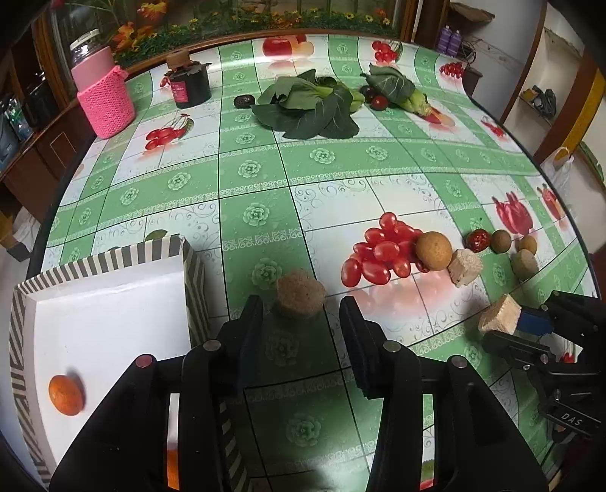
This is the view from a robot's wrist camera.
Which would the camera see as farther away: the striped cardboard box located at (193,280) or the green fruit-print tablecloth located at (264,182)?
green fruit-print tablecloth
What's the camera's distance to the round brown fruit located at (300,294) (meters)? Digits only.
0.130
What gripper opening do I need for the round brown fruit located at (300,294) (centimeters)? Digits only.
2.9
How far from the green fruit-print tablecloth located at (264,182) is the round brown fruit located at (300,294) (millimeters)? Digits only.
104
